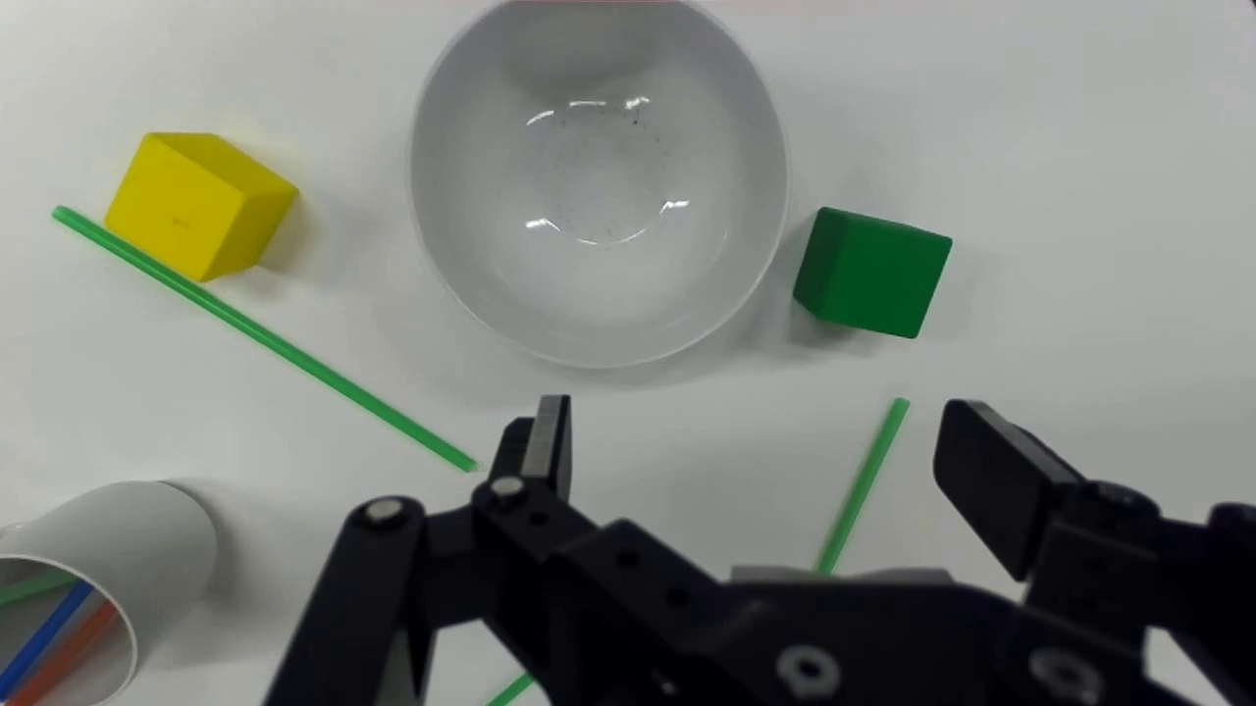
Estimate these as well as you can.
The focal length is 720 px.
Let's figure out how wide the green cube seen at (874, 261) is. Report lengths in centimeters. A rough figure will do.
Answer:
around 6 cm
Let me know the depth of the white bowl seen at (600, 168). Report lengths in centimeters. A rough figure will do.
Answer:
around 34 cm
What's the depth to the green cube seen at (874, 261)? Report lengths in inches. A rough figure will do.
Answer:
around 13 in
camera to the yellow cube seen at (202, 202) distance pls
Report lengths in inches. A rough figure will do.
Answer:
around 12 in
